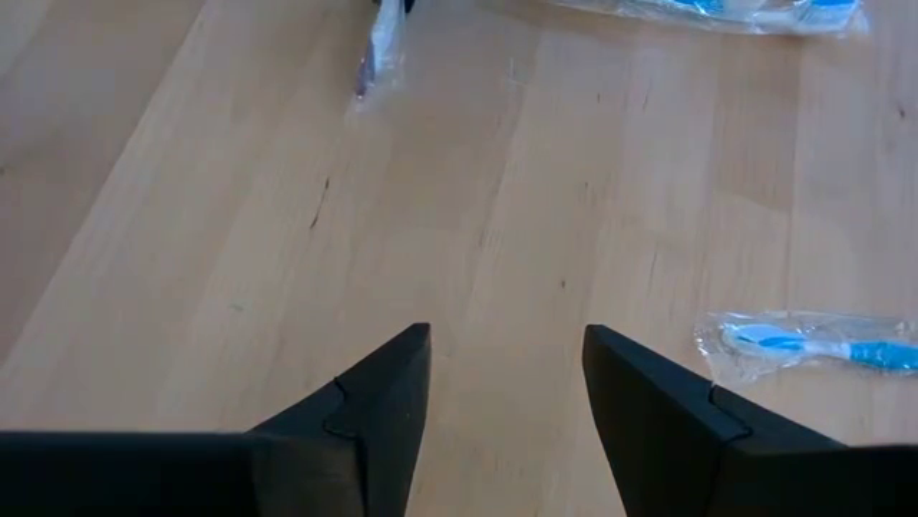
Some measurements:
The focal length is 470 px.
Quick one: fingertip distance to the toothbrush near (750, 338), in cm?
14.7 centimeters.
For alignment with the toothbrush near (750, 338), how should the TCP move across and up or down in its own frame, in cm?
Right 11.5 centimeters / down 4.4 centimeters.
